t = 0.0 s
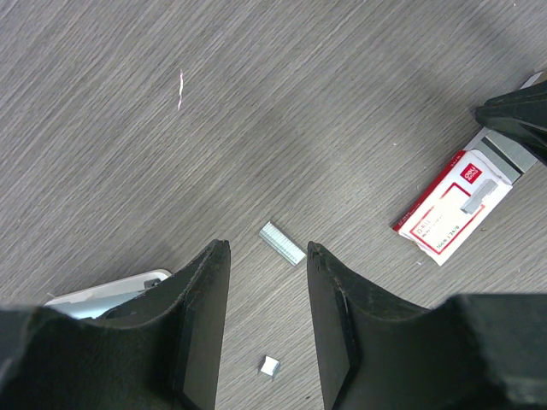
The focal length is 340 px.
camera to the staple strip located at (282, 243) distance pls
23.8 cm.
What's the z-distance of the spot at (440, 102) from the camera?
21.5 cm.
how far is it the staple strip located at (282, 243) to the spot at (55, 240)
17.0 cm.
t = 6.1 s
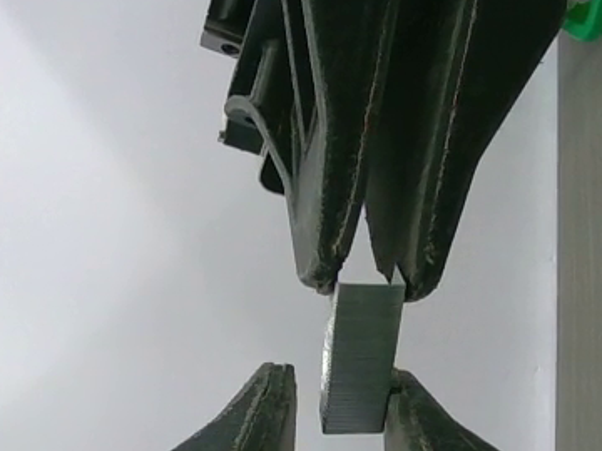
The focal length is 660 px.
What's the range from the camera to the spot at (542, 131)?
72.9 cm.
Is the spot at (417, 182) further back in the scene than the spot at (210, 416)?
No.
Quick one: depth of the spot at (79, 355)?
64.7 cm.
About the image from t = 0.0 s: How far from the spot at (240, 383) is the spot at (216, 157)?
17.7 cm.
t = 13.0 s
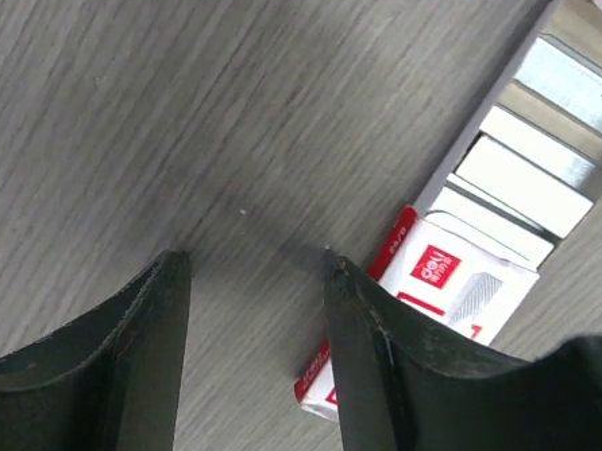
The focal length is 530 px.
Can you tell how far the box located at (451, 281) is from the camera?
14.4 cm.
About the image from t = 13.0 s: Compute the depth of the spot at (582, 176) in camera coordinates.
13.9 cm.
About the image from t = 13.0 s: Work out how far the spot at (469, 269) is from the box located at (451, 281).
0.6 cm.
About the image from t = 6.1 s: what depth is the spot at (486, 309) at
67.2 cm.
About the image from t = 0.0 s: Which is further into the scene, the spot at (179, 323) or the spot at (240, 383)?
The spot at (240, 383).
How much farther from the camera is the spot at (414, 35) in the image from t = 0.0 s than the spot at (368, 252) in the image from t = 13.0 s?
5.5 cm.
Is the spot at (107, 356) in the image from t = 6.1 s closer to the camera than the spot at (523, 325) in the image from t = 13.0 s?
No.
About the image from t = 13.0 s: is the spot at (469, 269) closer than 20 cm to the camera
Yes.
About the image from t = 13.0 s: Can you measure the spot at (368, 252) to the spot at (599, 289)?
7.0 cm.
